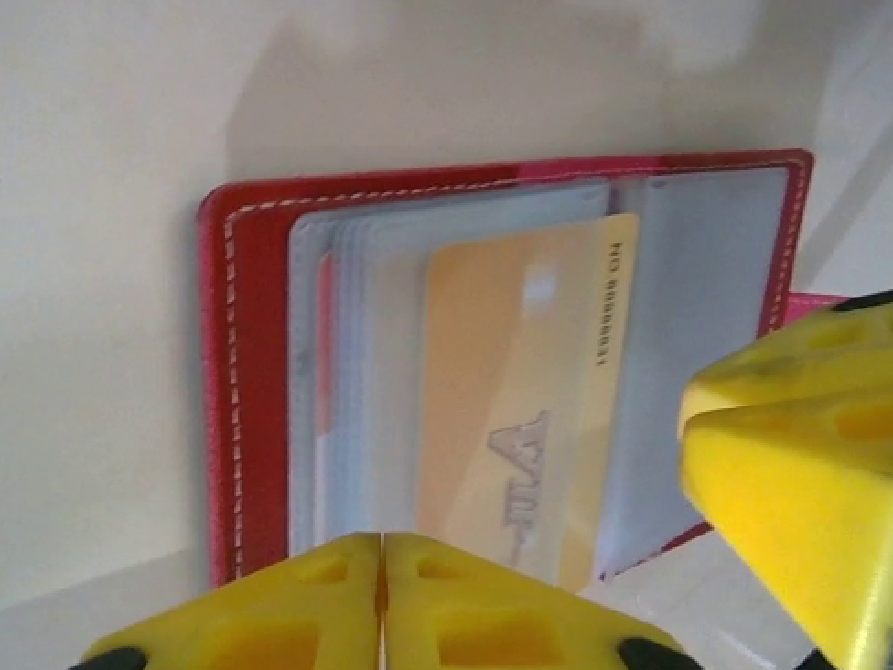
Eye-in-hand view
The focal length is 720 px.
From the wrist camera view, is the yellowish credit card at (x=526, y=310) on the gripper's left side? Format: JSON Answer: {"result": false}
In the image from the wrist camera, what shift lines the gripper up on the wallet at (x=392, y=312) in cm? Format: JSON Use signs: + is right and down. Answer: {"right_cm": 0.2, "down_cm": -2.1}
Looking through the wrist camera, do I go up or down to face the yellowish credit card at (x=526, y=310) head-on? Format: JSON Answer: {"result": "up"}
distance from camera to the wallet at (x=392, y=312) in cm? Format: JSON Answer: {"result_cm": 11.3}
